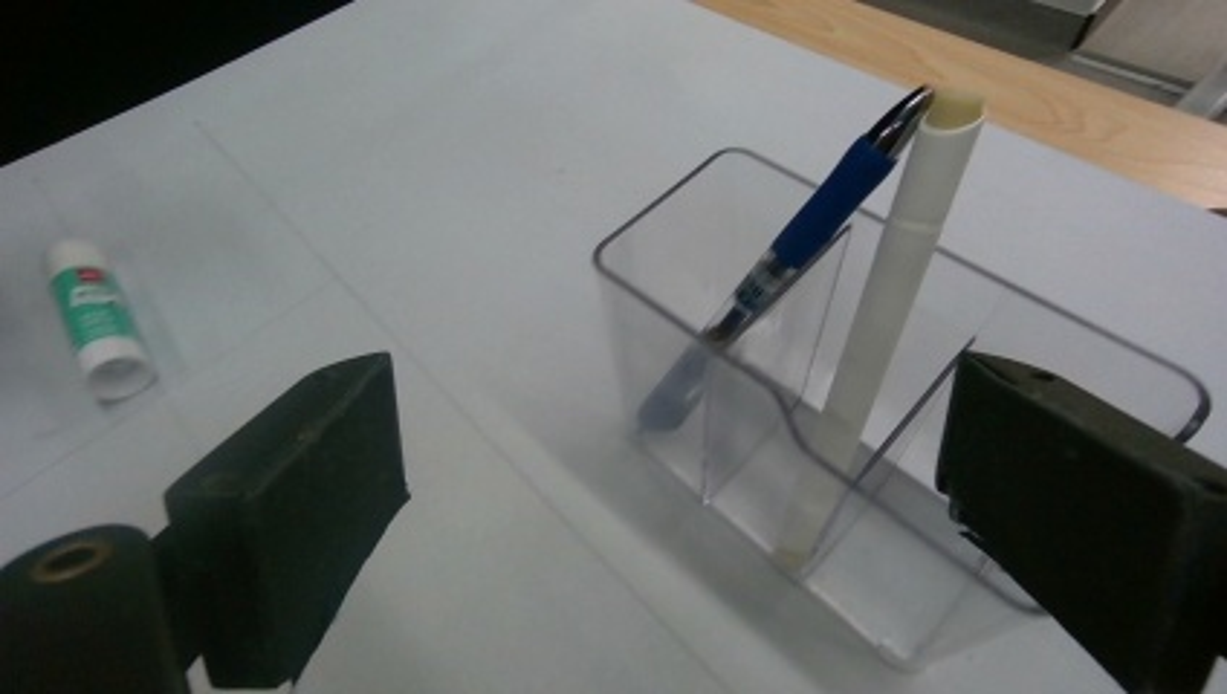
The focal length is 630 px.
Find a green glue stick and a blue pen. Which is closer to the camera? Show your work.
Green glue stick: pixel (99, 325), depth ≈ 27.8 cm
Blue pen: pixel (872, 157), depth ≈ 15.0 cm
Depths: 15.0 < 27.8
Closer: blue pen
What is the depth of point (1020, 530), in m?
0.080
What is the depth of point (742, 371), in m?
0.144
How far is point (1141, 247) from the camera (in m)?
0.276
